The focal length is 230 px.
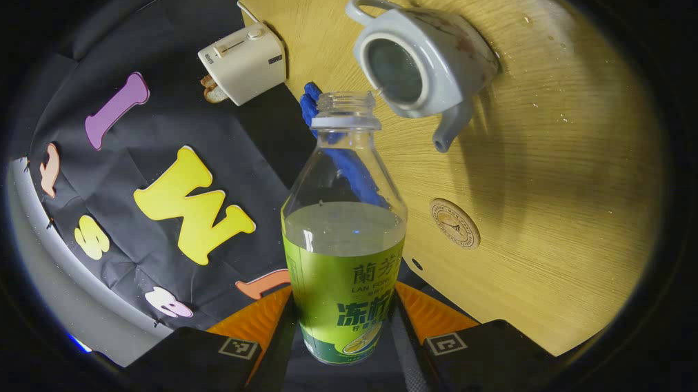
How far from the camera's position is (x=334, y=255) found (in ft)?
0.269

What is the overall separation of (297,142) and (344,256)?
550mm

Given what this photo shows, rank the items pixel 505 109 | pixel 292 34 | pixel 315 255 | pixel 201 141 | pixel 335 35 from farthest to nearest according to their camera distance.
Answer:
1. pixel 201 141
2. pixel 292 34
3. pixel 335 35
4. pixel 505 109
5. pixel 315 255

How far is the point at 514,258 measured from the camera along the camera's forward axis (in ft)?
0.705

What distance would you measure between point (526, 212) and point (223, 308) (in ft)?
3.155

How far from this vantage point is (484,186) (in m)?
0.196

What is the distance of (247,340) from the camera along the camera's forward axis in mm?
67

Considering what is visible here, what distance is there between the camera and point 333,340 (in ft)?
0.325

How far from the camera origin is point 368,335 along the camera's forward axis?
0.104 m

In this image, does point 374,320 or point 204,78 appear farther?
point 204,78

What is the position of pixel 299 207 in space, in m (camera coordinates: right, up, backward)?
(-0.020, -0.005, -0.088)

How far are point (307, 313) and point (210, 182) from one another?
22.77 inches

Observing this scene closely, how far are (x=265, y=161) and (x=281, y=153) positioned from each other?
0.051 m

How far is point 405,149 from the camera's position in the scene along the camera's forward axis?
0.962 ft

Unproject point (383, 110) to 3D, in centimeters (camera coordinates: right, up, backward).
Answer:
(4.5, 12.6, -26.5)

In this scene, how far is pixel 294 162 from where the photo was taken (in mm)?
585

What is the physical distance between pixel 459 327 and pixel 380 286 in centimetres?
4.5

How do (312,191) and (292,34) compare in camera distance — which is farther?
(292,34)

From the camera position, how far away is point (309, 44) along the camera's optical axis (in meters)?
0.264

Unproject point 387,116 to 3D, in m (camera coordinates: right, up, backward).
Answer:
(0.051, 0.118, -0.269)

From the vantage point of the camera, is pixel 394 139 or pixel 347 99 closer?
pixel 347 99

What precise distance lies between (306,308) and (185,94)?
2.352 ft

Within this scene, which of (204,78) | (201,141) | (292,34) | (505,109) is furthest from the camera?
(201,141)
